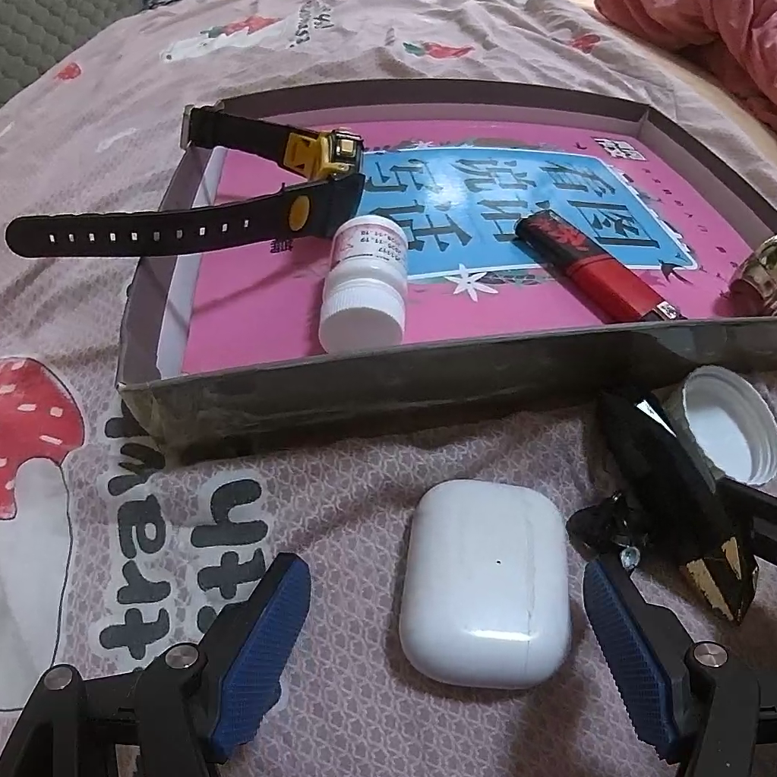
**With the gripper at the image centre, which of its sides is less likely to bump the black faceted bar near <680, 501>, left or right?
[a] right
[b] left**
b

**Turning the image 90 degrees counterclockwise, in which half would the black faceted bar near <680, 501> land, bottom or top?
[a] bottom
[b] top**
b

